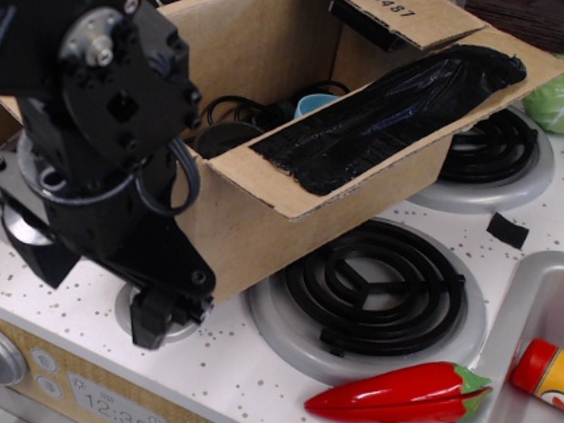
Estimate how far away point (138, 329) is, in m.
0.321
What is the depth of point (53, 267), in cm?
35.6
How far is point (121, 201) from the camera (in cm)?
27.1
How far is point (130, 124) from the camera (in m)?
0.223
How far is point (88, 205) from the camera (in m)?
0.250
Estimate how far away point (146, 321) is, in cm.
30.6
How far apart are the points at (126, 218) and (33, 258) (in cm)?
6.7
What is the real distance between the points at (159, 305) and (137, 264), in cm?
1.9
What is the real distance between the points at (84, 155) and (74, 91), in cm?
4.1
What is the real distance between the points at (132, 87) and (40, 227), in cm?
12.6
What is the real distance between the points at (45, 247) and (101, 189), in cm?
9.7
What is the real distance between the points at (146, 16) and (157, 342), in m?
0.137
